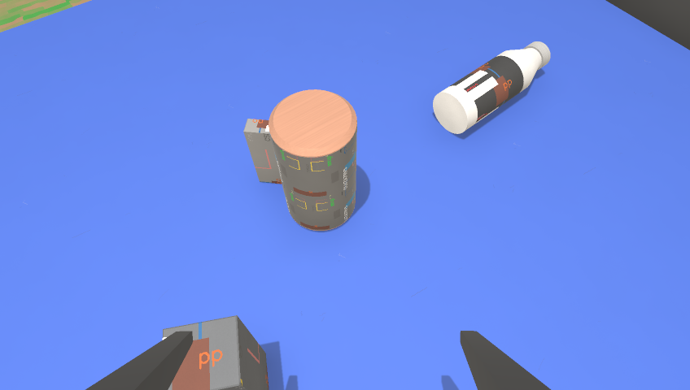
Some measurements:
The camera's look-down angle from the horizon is 58 deg.
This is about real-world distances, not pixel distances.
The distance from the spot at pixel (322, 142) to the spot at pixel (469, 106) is 19.4 cm.
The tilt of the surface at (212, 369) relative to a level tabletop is 0 deg.
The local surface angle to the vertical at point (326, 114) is 90 deg.
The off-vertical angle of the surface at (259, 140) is 0 deg.
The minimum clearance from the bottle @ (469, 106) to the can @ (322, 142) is 12.8 cm.
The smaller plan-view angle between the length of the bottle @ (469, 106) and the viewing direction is 52 deg.
